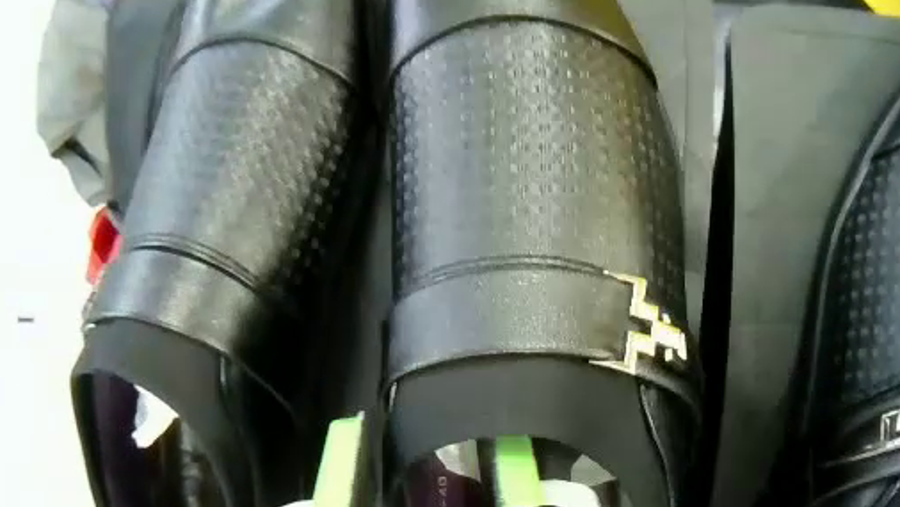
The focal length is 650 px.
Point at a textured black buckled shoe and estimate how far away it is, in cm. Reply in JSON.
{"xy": [538, 317], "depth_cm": 13.6}
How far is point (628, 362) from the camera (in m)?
0.13
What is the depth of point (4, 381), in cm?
163.5
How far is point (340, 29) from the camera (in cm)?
19.8
